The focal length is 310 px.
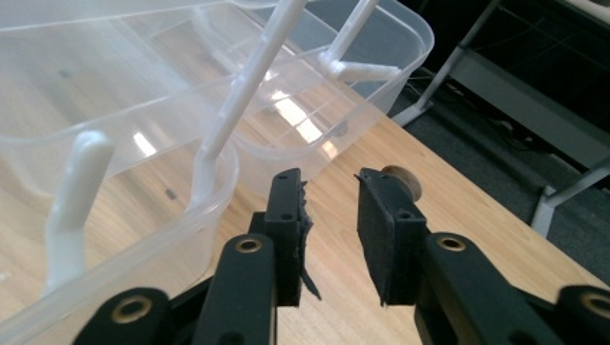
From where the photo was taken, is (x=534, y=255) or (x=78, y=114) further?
(x=534, y=255)

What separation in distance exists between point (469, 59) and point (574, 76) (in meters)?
0.513

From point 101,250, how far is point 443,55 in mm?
1988

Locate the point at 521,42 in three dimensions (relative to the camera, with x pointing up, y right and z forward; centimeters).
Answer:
(60.5, 100.8, 144.0)

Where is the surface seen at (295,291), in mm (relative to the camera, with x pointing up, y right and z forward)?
(-30, -2, 78)

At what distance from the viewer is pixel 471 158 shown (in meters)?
1.554

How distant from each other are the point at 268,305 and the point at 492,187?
166.9 cm

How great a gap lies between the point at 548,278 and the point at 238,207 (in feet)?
1.031

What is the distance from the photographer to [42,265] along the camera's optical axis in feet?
0.635

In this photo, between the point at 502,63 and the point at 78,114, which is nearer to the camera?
the point at 78,114

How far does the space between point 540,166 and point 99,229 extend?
203.8 centimetres

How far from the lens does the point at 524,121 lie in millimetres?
1383

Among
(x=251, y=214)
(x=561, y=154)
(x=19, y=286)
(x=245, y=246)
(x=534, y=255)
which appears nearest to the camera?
(x=245, y=246)

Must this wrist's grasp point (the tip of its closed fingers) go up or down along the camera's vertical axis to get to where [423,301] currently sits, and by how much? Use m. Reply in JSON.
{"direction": "down", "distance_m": 0.024}

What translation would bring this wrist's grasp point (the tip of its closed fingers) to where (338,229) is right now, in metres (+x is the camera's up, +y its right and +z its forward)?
(-0.044, 0.021, 0.163)

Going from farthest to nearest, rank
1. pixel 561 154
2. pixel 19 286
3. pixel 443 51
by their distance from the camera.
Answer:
pixel 443 51 → pixel 561 154 → pixel 19 286

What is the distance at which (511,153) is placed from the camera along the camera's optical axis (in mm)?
1682

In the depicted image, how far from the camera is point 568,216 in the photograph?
58.48 inches

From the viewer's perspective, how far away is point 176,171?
0.861 ft

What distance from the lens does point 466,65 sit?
141.8cm

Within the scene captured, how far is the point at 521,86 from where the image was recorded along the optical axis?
133.8 centimetres

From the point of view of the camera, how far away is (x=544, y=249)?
335 millimetres

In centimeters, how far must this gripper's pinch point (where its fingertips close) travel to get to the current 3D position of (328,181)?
19.5

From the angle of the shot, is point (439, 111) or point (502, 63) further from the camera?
point (439, 111)

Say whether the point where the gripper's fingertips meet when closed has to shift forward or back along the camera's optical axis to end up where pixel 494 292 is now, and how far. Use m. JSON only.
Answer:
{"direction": "back", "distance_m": 0.058}

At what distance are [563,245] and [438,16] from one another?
4.216ft

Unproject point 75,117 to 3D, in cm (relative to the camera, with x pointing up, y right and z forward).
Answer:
(4.8, -19.8, 26.8)
